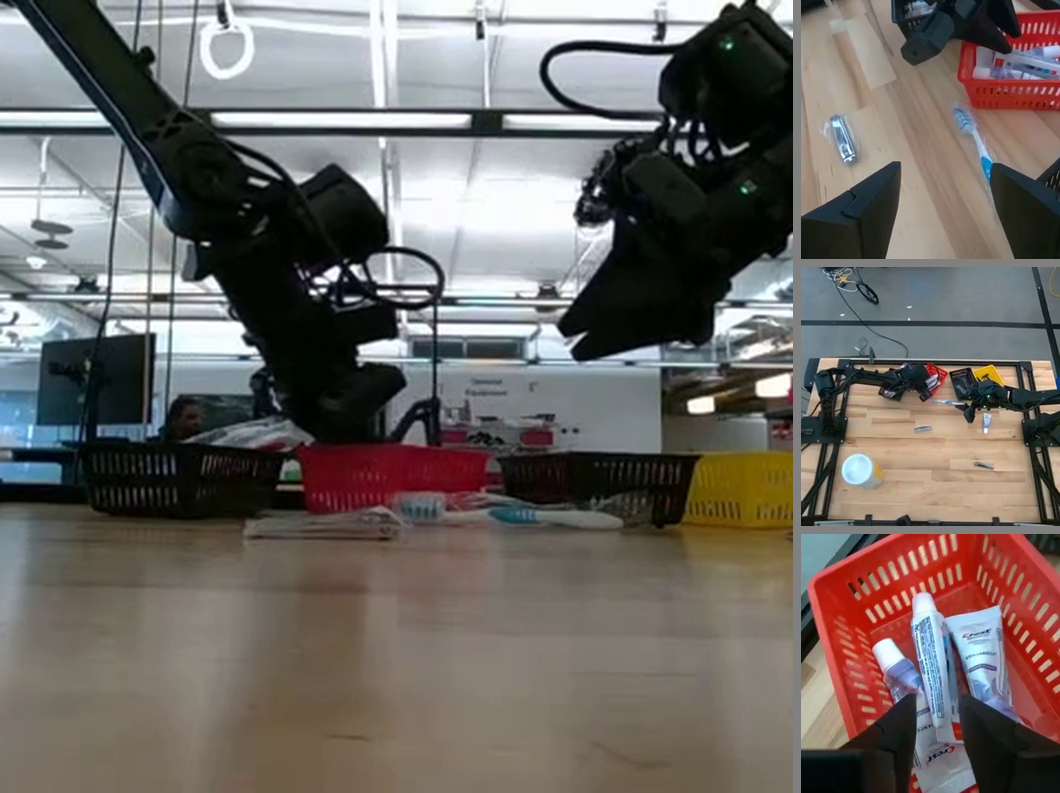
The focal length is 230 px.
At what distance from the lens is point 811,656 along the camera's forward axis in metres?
0.179

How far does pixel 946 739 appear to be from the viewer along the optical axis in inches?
4.84

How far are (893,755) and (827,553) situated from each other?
160.7cm

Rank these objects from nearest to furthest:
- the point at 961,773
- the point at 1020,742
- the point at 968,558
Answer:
the point at 1020,742, the point at 961,773, the point at 968,558

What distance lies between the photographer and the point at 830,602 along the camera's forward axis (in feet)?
0.437

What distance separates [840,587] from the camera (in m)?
0.137

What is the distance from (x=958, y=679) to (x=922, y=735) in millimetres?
42

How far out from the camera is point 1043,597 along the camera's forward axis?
11.5 cm

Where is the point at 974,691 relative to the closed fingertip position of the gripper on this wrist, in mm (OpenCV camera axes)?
(20, -5, 19)

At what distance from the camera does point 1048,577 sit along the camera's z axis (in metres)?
0.107

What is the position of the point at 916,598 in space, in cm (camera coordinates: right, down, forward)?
(-1.0, -4.4, 15.8)

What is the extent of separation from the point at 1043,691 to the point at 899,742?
4.18 inches

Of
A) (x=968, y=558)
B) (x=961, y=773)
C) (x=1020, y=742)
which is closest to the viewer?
(x=1020, y=742)

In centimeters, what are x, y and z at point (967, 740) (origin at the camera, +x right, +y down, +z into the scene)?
(1.5, 3.1, 9.5)

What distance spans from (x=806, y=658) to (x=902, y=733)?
0.144 metres

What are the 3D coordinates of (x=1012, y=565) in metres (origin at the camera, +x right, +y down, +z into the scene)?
(0.043, -0.052, 0.126)

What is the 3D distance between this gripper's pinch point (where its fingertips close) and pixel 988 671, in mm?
38

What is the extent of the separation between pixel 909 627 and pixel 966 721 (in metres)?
0.096

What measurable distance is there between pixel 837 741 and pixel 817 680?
0.159 feet

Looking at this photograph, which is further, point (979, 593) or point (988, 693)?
point (979, 593)

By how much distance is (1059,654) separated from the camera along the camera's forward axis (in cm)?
12.1

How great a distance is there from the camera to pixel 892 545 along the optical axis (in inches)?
5.33

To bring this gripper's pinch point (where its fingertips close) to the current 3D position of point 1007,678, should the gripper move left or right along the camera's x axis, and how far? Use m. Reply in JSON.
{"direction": "right", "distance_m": 0.040}

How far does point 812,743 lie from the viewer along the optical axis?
0.154 metres

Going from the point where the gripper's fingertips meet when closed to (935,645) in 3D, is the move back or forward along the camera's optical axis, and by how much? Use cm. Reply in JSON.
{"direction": "forward", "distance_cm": 2.6}

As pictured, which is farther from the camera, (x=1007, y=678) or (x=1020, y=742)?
(x=1007, y=678)
